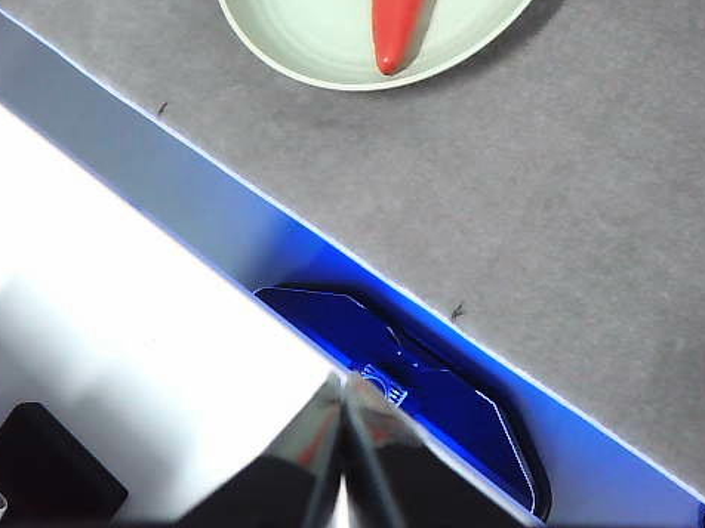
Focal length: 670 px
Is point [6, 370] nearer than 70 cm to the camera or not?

yes

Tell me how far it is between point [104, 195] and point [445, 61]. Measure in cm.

Straight line: 21.6 cm.

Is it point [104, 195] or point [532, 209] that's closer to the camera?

Looks like point [532, 209].

